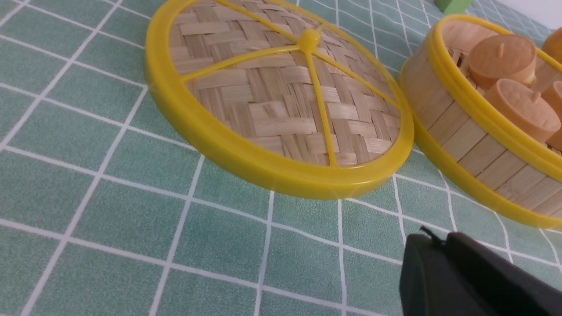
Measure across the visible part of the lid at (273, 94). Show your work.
True size ≈ 20.4 cm
Opposite edges: (147, 31), (405, 160)
Apparent size = √((405 − 147)² + (160 − 31)²) = 288 px
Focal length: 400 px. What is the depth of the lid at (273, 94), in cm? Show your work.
Depth = focal length × true size ÷ apparent size = 400 × 20.4 ÷ 288 = 28.3 cm
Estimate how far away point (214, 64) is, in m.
0.263
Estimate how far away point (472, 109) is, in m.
0.300
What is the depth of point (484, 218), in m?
0.310
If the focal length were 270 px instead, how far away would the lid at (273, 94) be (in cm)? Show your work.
Depth = focal length × true size ÷ apparent size = 270 × 20.4 ÷ 288 = 19.1 cm
